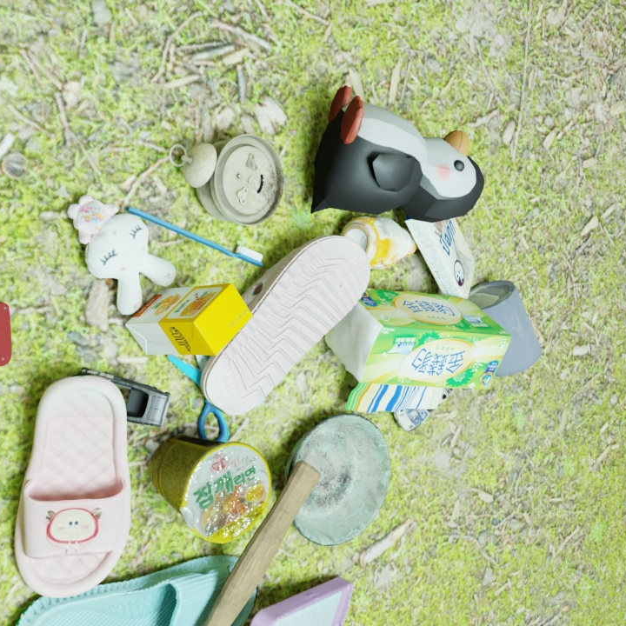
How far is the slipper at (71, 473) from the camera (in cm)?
74.7
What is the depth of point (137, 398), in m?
0.759
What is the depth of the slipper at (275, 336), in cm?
87.6
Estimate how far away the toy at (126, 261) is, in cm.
77.7
